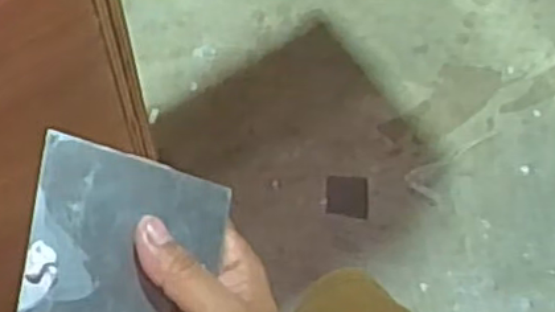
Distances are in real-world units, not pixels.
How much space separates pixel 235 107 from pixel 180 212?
72.0 centimetres

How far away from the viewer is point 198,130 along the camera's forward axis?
1094mm

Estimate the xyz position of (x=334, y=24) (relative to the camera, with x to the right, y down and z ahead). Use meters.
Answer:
(0.082, -0.188, 1.194)

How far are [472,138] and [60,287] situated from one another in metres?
0.833

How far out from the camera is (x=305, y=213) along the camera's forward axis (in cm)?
105.0

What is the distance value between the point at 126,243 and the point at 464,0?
947mm

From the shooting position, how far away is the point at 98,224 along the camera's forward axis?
1.231ft

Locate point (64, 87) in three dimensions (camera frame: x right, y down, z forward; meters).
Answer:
(-0.142, -0.045, 0.544)

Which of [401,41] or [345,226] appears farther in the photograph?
[401,41]

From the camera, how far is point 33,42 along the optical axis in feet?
1.612

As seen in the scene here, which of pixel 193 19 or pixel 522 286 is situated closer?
pixel 522 286

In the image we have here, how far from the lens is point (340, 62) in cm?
115.3

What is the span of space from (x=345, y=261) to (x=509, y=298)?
0.203 meters

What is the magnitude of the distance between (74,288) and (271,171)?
705mm

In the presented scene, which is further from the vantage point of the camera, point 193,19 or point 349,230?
point 193,19

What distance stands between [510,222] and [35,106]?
2.394ft

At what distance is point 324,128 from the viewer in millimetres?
1100

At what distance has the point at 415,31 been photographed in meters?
1.189

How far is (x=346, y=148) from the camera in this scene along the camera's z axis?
1.089 m

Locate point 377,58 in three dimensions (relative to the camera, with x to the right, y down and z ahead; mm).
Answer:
(140, -136, 1174)

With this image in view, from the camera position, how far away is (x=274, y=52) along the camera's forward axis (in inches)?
45.07
